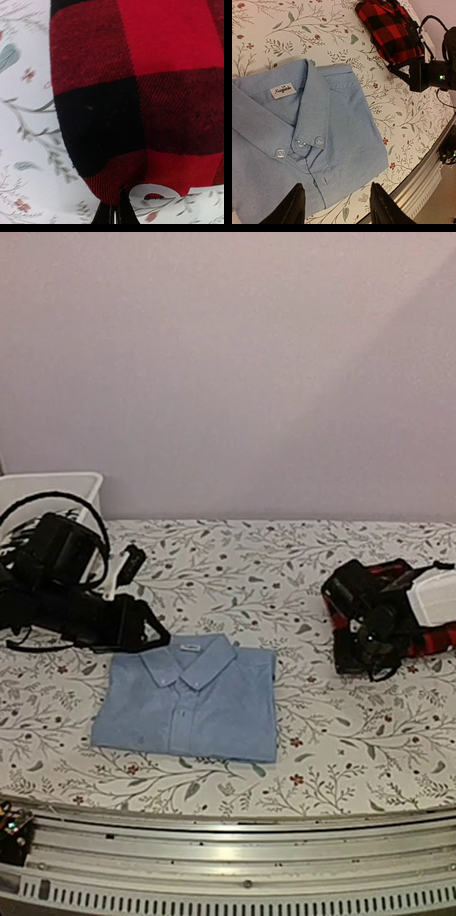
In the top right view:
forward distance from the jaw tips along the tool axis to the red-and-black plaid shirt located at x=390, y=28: 0.32 m
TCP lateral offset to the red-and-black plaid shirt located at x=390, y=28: 0.13 m right
